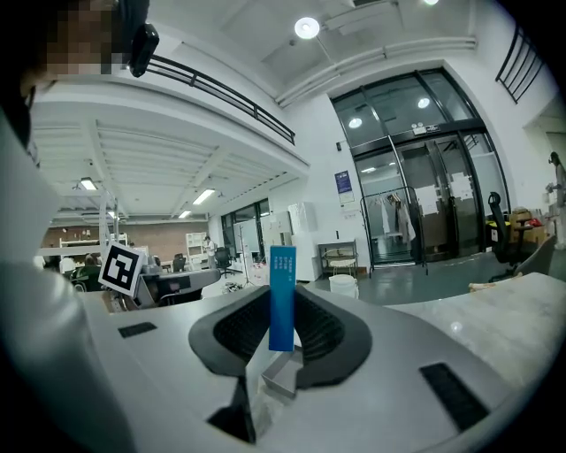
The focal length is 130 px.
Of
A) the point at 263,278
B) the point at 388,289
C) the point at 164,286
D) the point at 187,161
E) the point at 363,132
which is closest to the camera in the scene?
the point at 164,286

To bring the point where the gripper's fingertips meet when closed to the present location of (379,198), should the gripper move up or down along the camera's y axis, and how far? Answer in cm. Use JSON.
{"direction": "up", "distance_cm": 50.3}

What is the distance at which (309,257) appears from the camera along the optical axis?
8.260ft

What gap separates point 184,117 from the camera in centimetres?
96.4

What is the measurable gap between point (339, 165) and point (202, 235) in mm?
5648

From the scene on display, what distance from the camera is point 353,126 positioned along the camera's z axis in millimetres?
2529

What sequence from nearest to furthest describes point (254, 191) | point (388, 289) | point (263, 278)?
point (388, 289)
point (263, 278)
point (254, 191)

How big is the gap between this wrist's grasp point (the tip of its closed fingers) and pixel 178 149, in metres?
2.548

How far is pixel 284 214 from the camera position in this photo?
2.947m

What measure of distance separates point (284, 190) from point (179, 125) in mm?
2640

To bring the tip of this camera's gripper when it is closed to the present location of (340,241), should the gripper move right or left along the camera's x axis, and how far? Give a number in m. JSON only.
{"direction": "right", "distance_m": 1.058}

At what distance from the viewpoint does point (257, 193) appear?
394.6 centimetres

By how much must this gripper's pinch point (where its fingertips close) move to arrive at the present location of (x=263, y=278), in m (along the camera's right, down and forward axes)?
(-0.522, 1.419, 3.315)

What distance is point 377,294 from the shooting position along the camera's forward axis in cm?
153.8

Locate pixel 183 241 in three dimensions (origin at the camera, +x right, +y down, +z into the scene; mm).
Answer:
(-4154, 737, 4785)

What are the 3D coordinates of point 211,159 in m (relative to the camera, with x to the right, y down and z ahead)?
(-1.224, -1.085, 2.000)

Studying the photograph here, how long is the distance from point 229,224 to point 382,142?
548.8cm

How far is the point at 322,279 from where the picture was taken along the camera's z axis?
250.9 centimetres

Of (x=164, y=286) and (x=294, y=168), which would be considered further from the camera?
(x=294, y=168)

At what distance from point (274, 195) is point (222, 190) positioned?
1562 millimetres

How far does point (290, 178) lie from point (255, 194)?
4.404ft

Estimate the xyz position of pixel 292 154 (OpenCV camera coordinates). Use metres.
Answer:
(0.168, -1.356, 2.462)

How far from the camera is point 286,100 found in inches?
113.46

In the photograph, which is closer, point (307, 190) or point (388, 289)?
point (388, 289)

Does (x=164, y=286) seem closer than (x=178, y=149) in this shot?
Yes

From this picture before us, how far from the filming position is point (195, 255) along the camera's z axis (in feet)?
15.983

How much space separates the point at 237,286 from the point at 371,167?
165.34 inches
